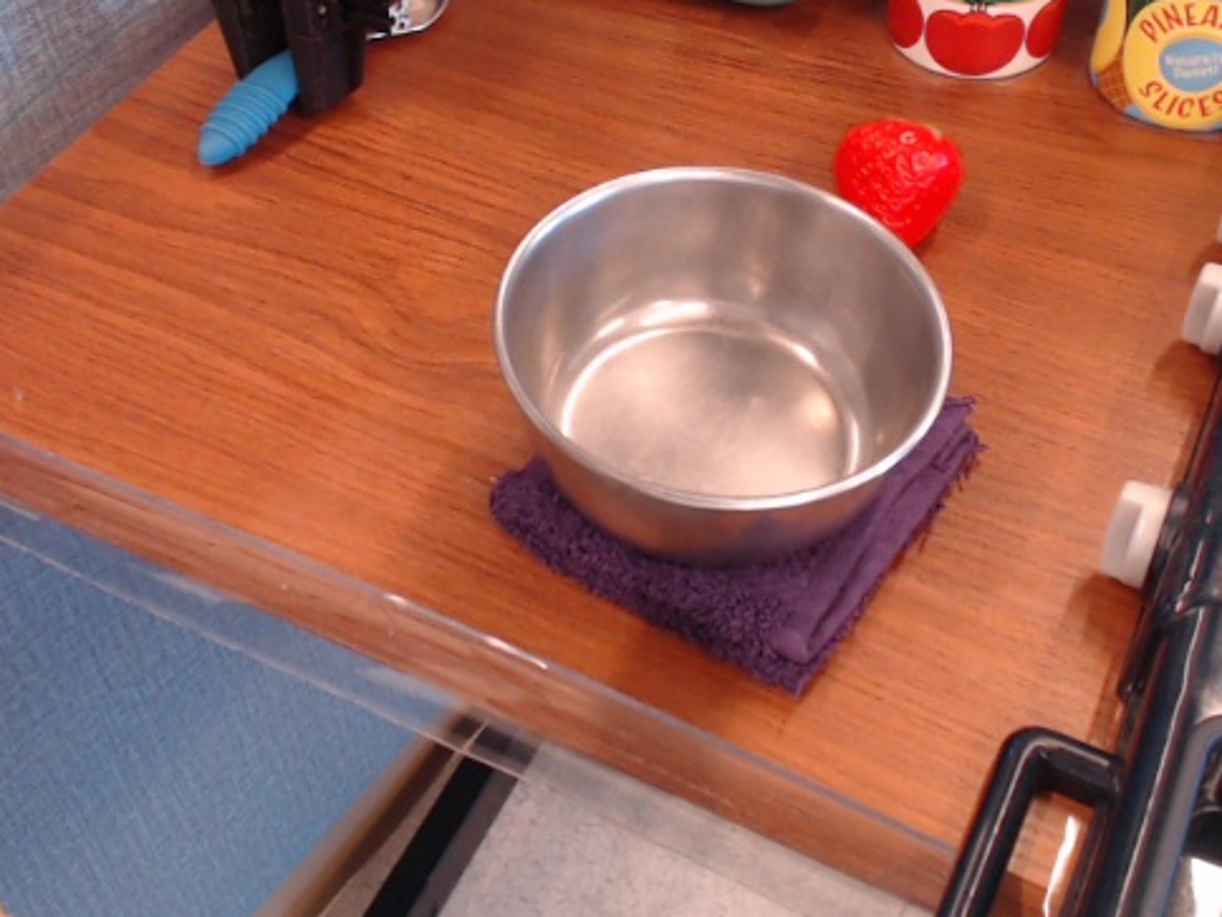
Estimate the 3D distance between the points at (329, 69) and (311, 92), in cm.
1.3
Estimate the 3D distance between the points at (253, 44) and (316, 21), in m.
0.046
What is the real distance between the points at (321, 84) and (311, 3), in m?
0.032
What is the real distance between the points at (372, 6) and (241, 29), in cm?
6.2
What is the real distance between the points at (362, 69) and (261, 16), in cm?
4.1
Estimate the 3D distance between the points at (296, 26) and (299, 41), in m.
0.006
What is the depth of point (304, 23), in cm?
52.3
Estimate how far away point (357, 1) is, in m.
0.517
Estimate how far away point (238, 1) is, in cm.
54.2
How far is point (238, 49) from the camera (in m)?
0.551
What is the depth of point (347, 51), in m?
0.550
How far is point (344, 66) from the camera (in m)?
0.551
